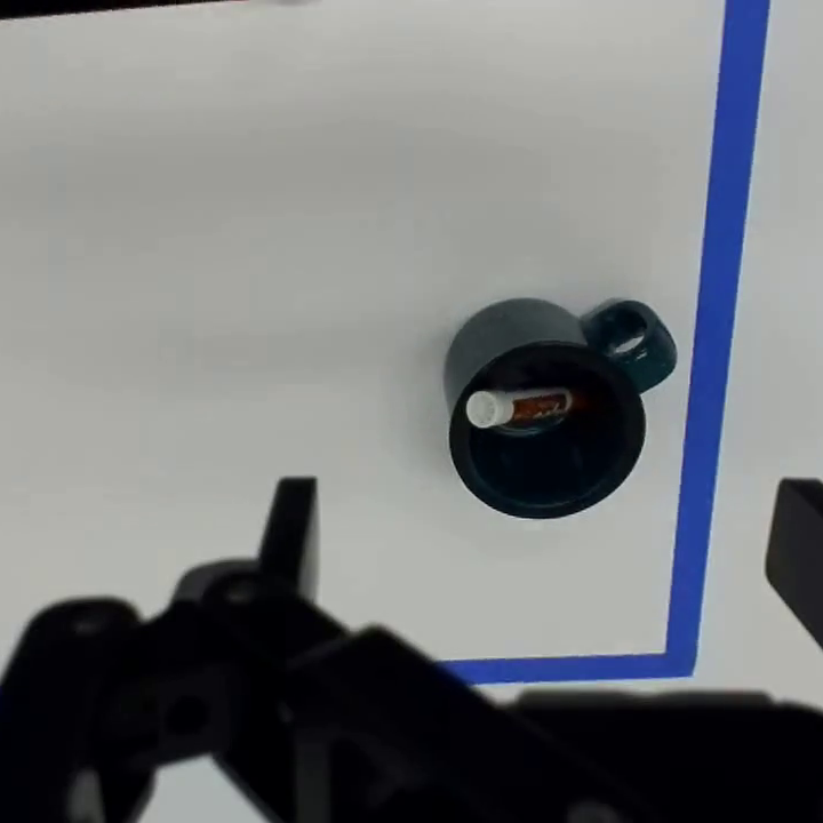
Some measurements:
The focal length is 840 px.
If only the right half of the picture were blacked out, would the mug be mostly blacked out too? yes
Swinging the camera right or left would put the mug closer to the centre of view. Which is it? right
